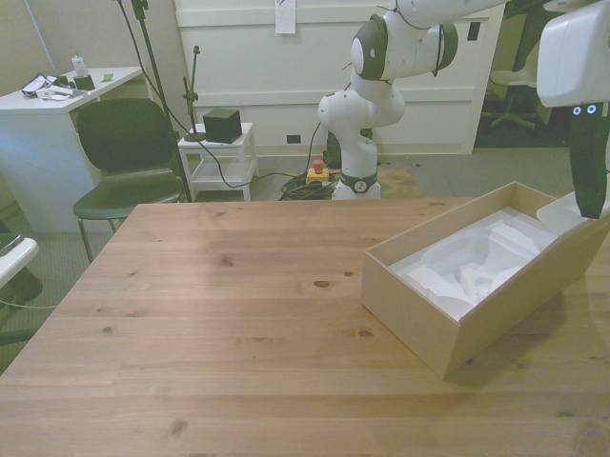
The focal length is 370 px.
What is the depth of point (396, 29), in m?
0.70
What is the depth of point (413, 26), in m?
0.67
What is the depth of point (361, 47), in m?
0.72
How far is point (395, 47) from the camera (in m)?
0.71
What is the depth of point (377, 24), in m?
0.70
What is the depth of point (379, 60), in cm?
72.0
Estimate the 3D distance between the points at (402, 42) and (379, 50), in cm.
4.6
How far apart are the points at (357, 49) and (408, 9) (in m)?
0.12
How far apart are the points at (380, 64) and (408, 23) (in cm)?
8.3
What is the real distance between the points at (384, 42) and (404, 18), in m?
0.05
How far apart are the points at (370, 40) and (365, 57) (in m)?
0.03
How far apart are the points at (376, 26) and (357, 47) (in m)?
0.05
